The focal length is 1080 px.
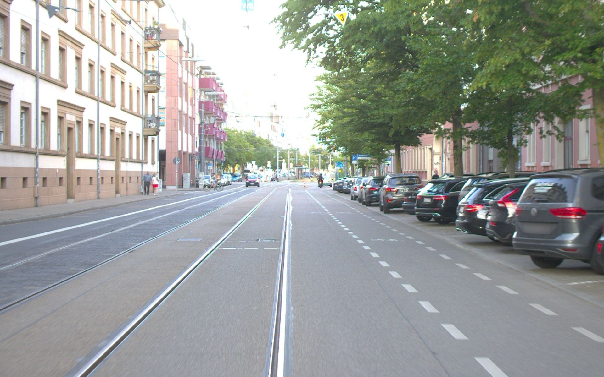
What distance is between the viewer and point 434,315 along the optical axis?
11.6 m

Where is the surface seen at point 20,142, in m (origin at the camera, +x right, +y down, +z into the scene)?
(-10.58, -1.57, 40.80)

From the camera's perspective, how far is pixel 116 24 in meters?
62.4

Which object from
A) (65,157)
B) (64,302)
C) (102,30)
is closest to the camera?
(64,302)

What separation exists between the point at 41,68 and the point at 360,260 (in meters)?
28.6

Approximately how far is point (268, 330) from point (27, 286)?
4.90 meters

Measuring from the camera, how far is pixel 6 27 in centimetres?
3916

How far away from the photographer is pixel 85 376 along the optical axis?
7.81m

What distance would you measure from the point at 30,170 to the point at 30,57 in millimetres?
4435

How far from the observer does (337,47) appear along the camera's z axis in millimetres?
37756

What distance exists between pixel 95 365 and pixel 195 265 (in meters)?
8.85

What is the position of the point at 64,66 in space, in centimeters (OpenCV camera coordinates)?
(-1063, -531, 4862)

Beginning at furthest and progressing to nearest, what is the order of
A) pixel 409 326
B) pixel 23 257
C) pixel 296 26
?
pixel 296 26 > pixel 23 257 > pixel 409 326

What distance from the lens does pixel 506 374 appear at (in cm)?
839

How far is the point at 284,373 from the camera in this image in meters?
8.05

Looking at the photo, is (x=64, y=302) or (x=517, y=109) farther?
(x=517, y=109)

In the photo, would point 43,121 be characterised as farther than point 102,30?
No

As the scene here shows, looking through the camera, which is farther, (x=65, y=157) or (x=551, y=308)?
(x=65, y=157)

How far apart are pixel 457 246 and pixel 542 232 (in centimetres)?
555

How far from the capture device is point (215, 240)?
23043 mm

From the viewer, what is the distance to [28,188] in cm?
4238

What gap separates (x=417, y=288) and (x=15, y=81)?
28.9m

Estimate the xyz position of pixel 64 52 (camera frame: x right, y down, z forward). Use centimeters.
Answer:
(-1061, -594, 4863)
